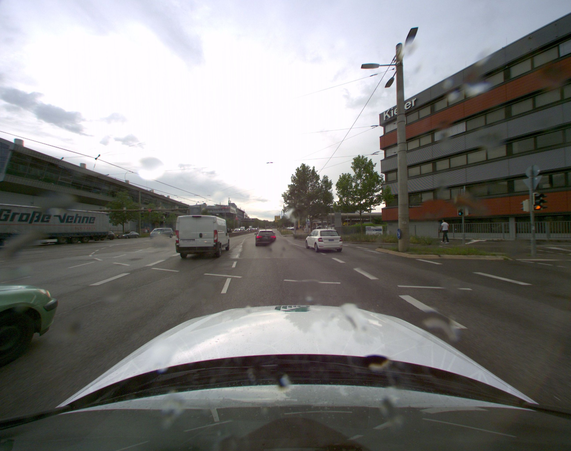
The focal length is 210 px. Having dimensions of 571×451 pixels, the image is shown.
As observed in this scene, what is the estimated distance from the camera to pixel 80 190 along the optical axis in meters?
50.2

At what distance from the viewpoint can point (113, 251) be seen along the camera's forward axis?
16.7m

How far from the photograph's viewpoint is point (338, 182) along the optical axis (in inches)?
864

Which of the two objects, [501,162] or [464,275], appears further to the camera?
[501,162]

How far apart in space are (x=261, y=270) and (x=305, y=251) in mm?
6293

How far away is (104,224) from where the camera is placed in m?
29.9

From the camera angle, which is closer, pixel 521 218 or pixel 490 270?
pixel 490 270

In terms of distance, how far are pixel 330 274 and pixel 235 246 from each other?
13.0 m

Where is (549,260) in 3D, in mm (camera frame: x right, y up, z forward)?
(11578, -1574, 9499)

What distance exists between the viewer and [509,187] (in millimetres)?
22754

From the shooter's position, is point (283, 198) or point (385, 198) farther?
point (283, 198)

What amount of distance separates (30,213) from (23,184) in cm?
2735

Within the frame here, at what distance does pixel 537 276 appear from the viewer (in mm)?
6231

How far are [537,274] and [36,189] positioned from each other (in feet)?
218

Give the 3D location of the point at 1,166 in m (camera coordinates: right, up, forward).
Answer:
(-47.62, 9.43, 35.35)

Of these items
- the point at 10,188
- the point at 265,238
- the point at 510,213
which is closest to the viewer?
the point at 265,238

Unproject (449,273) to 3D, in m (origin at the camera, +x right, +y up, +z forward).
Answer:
(5.08, -1.53, 6.78)

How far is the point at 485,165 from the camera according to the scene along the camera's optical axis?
2411 centimetres

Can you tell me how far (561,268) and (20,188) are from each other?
2611 inches

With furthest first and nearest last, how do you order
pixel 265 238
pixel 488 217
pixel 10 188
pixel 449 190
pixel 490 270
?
pixel 10 188 → pixel 449 190 → pixel 488 217 → pixel 265 238 → pixel 490 270

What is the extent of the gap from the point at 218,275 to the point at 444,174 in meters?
31.3

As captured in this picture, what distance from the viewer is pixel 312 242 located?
46.4 feet

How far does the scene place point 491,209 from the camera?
930 inches
